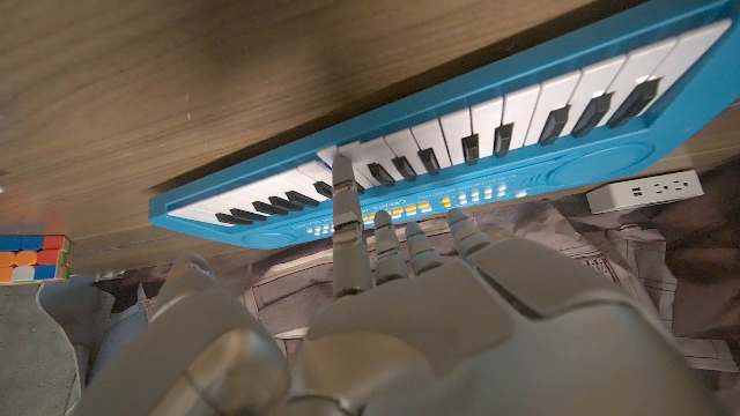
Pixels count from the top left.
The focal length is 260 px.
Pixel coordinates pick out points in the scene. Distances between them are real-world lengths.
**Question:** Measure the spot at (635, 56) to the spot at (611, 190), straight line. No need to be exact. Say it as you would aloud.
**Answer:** fifty-one centimetres

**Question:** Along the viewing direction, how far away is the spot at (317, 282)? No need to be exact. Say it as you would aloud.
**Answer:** sixty-nine centimetres

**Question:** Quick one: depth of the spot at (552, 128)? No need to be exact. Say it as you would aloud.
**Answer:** sixteen centimetres

